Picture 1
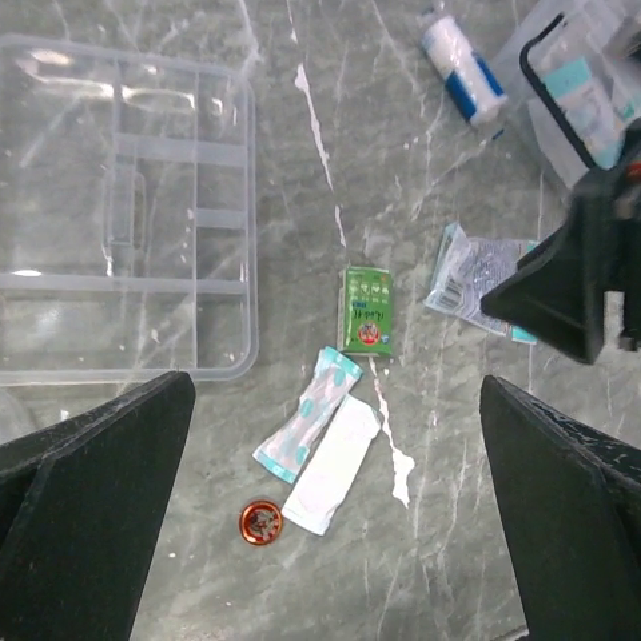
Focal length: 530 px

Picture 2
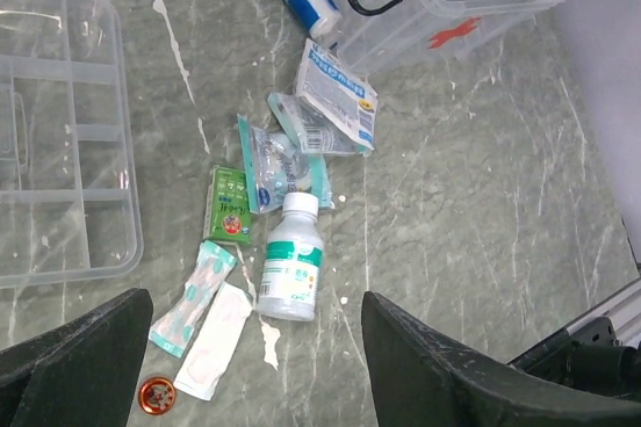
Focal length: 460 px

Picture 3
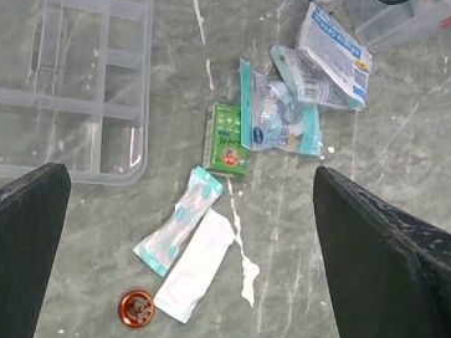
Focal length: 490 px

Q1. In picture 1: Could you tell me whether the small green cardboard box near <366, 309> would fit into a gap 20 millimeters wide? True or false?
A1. false

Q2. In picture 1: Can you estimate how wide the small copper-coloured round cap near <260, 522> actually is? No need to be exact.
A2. 26 millimeters

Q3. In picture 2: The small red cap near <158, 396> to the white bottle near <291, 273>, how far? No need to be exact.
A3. 129 millimeters

